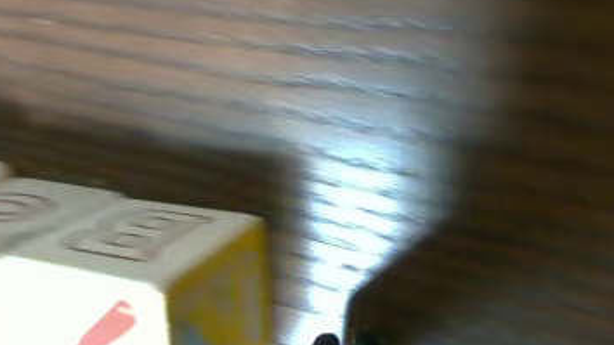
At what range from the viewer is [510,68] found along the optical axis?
77mm

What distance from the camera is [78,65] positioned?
0.353 feet

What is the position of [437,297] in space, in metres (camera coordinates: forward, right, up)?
(0.090, 0.021, -0.020)

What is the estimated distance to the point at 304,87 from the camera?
90mm

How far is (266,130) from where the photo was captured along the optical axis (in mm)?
95

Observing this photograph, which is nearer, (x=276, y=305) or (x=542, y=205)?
(x=542, y=205)

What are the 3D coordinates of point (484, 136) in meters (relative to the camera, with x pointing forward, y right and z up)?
(0.081, 0.026, 0.005)

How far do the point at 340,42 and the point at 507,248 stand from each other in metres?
0.040

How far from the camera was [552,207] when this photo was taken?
79mm

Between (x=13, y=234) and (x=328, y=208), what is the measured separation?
0.052m

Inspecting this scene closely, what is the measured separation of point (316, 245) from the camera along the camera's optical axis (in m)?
0.097

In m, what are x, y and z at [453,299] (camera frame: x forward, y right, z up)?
(0.089, 0.024, -0.020)

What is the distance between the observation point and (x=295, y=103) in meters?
0.092

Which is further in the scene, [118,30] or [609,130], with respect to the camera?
[118,30]

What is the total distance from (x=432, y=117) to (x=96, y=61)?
0.063m

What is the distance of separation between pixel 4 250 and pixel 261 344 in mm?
45

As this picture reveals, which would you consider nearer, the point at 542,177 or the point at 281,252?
the point at 542,177

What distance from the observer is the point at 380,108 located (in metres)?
0.086

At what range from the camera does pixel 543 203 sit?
80 millimetres

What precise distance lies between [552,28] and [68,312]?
8.0 centimetres

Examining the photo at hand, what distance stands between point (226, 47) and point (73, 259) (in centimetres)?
4.1
